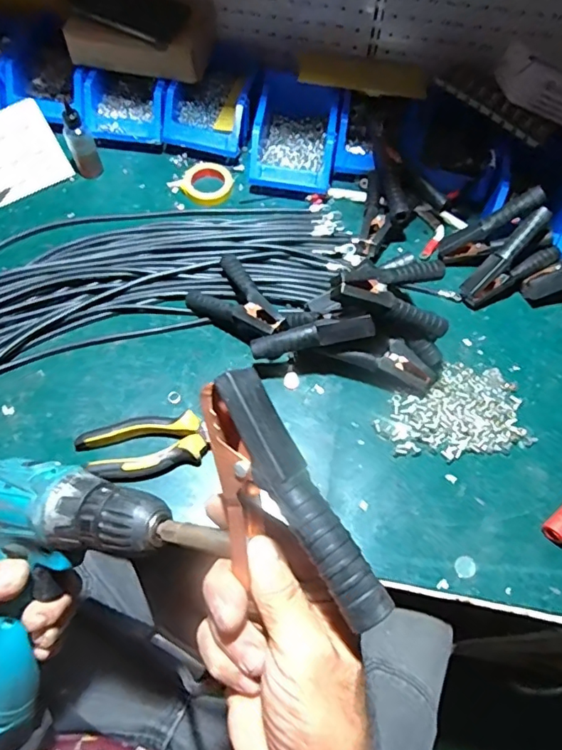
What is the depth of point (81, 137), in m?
0.70
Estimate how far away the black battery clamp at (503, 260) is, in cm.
66.3
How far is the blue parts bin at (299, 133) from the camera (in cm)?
74.6
